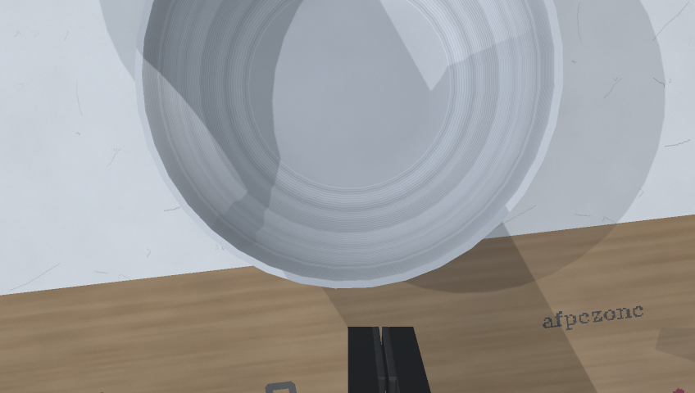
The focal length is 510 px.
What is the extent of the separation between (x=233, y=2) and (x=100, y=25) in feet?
0.226

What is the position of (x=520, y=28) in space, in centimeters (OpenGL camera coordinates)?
(6.8, 6.6, -19.9)

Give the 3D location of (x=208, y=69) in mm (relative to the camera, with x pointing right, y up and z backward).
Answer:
(-60, 55, -220)

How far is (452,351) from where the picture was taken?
9.50 inches

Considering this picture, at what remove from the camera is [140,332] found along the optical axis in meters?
0.252

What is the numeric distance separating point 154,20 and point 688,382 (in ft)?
0.931

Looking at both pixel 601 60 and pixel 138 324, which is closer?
pixel 601 60

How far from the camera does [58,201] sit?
0.247 m

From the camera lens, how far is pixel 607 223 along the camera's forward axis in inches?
9.00

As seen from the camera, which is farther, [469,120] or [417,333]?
[417,333]

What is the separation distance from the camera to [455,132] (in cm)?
22.2

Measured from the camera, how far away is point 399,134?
0.227 m

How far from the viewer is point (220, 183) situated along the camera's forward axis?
0.719 ft

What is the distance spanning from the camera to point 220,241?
20.5 cm

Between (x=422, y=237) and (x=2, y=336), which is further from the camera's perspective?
(x=2, y=336)

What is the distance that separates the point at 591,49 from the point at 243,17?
0.500ft

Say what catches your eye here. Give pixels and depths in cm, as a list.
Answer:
- bowl (348,126): 22.8 cm

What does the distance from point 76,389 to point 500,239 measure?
22.4 centimetres
